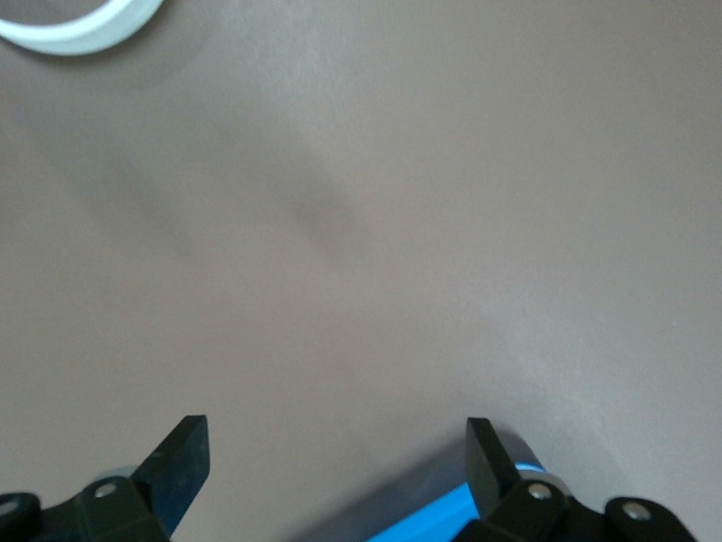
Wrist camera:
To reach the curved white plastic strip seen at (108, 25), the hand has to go left.
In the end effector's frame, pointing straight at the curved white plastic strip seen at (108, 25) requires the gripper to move up.
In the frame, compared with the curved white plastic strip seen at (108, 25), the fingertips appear lower.
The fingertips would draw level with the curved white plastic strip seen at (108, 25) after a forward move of 11.6 centimeters.
